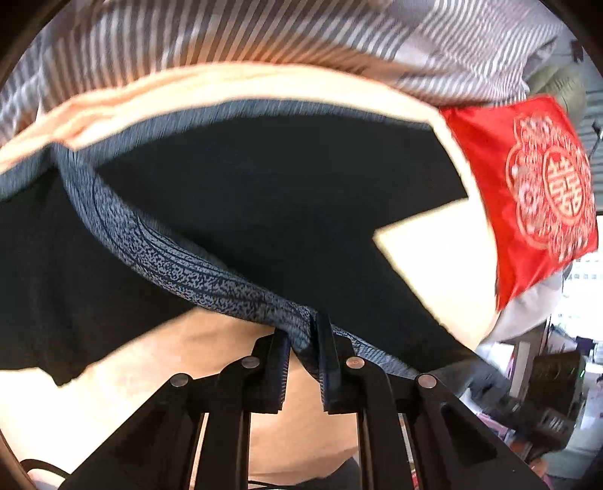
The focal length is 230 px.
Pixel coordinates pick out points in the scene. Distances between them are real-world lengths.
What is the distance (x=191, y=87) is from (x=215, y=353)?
24.1cm

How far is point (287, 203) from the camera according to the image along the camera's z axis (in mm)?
183

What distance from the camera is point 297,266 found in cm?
17.7

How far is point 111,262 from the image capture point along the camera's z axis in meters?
0.13

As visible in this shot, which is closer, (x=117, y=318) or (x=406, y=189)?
(x=117, y=318)

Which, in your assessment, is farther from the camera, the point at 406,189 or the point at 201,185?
the point at 406,189

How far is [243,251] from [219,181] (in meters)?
0.06

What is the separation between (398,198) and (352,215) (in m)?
0.07

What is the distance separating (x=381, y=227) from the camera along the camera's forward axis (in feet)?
0.69

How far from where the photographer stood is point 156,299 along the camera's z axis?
143 mm

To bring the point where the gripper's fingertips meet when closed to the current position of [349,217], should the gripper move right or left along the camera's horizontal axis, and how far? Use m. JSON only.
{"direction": "right", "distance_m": 0.041}

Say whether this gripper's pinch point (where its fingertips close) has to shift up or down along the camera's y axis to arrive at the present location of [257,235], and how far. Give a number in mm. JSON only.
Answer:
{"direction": "up", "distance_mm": 49}

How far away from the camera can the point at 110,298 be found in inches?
5.06

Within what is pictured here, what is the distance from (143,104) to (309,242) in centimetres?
20.6

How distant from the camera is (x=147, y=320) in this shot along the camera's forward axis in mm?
141

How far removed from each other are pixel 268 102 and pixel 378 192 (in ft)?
0.47

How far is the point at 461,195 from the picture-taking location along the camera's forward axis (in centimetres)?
27.7

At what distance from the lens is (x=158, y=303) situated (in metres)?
0.14

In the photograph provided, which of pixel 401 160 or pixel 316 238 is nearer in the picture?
pixel 316 238

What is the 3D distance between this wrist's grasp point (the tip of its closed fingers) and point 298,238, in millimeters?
69

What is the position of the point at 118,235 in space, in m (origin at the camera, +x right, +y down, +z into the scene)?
(-0.134, -0.014, 0.128)

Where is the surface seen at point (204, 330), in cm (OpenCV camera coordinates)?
(-7.3, 5.6, 15.5)

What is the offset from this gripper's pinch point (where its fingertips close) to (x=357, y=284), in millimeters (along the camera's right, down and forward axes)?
(46, -10, 61)

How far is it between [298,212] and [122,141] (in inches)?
6.88

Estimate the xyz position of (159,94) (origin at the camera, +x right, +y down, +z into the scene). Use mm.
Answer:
(-137, -153, 149)
